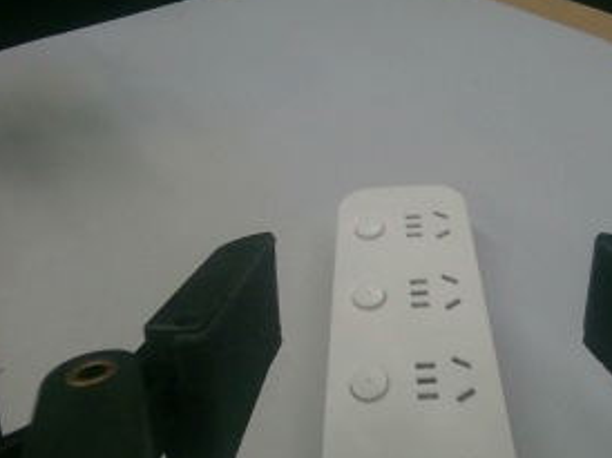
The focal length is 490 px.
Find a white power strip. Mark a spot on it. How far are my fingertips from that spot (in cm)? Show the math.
Where the fingertips would meet: pixel (417, 262), depth: about 11.2 cm
White power strip: pixel (416, 430), depth: about 17.2 cm
Ahead = object depth - fingertip depth = 17.2 - 11.2 = 6.0 cm
Right of the fingertips: about 0.4 cm
Down from the fingertips: about 6.3 cm
Distance = sqrt(ahead^2 + right^2 + down^2) = sqrt(6.0^2 + 0.4^2 + 6.3^2) = 8.7 cm
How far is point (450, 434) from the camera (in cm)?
17.0
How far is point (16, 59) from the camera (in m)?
0.476
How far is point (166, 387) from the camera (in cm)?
6.7
